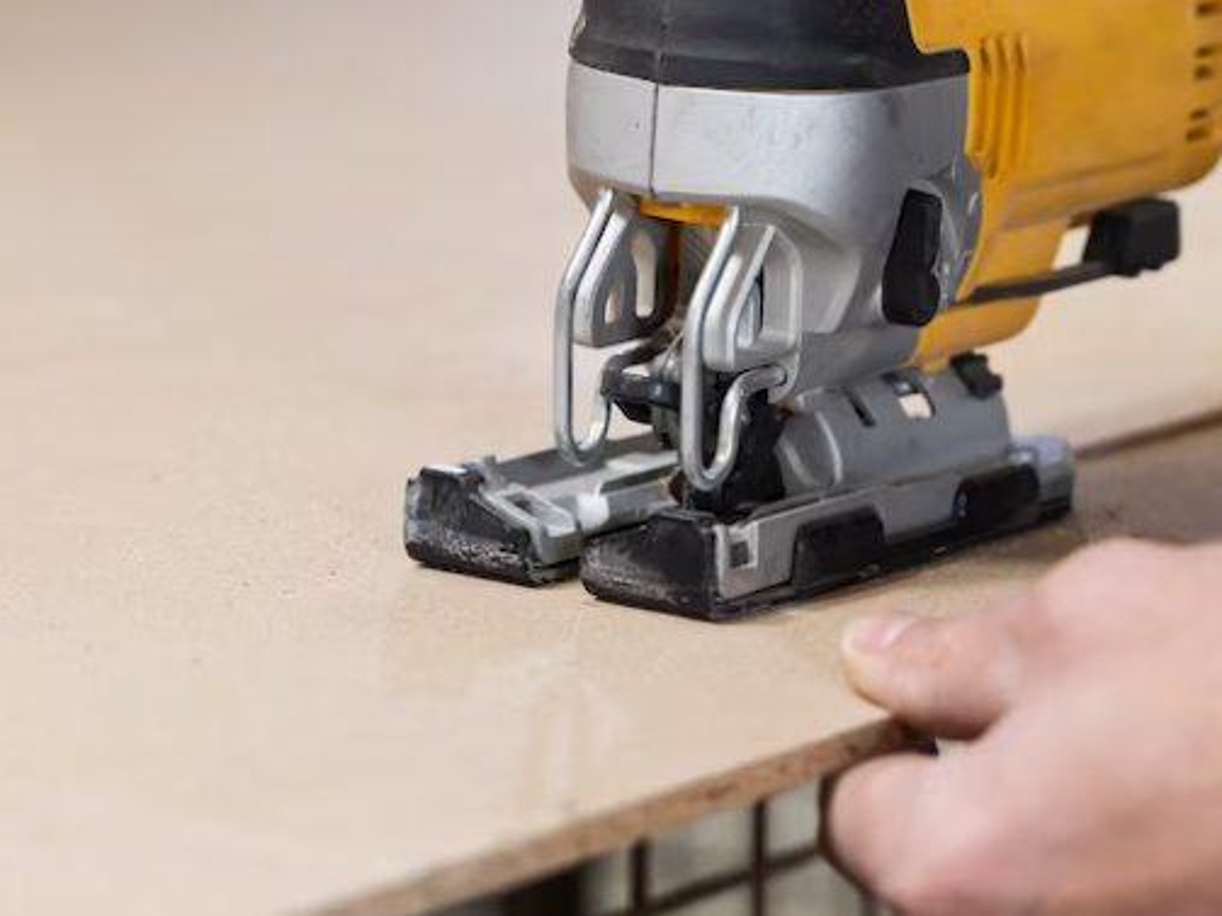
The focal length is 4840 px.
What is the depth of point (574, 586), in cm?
90.3
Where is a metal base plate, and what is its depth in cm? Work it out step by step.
Position in the image: (812, 543)
Edges: (584, 581), (1070, 494)
Apparent size = √((1070 - 584)² + (581 - 494)²) = 494 px
Actual size ≈ 9.1 cm
Distance from the camera = focal length · actual size / apparent size = 4840 · 9.1 / 494 = 89.2 cm
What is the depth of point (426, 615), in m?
0.884
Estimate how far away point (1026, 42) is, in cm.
93.1
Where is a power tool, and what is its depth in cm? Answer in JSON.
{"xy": [870, 93], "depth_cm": 88.5}
